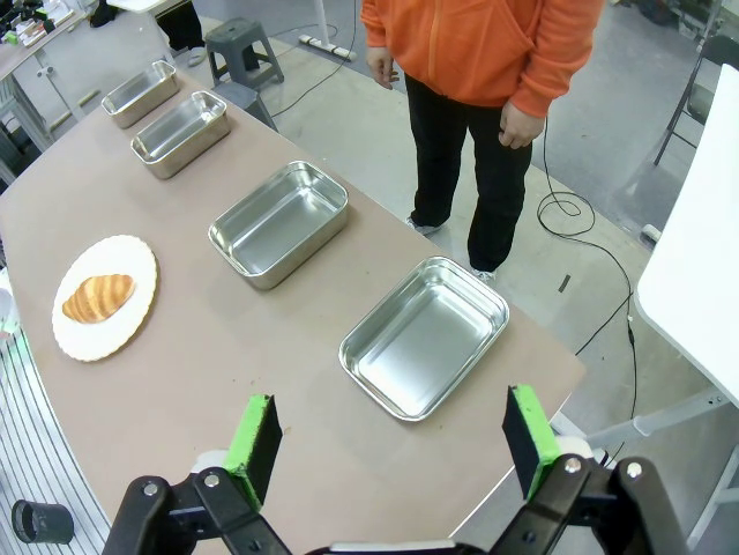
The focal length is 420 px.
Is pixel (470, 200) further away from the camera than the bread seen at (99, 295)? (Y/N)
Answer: Y
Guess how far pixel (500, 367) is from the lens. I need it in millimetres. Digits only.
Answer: 491
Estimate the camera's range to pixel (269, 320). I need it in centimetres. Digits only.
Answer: 54.3
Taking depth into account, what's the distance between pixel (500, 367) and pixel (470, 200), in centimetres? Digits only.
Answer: 136.6
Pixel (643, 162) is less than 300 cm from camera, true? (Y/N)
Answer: Y
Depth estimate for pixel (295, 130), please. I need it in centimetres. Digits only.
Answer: 209.5
